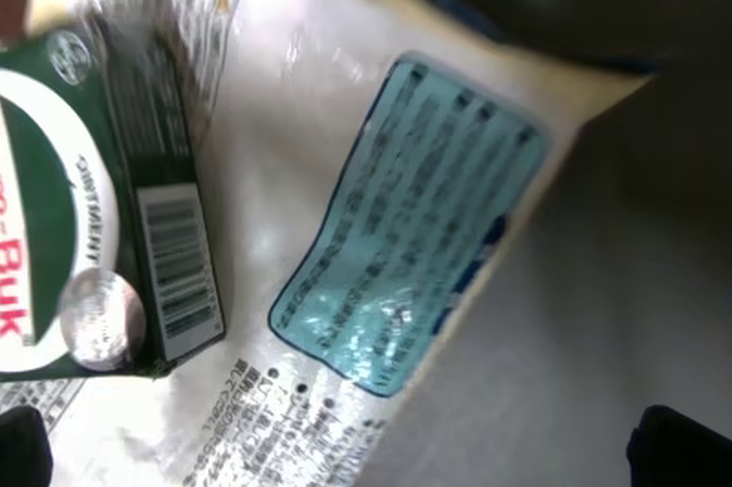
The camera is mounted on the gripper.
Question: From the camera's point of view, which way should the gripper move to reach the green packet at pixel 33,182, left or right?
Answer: left

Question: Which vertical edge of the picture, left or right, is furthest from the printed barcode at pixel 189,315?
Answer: right

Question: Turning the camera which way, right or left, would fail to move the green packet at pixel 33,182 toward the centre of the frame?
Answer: right

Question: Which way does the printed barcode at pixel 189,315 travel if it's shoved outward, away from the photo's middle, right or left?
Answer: left

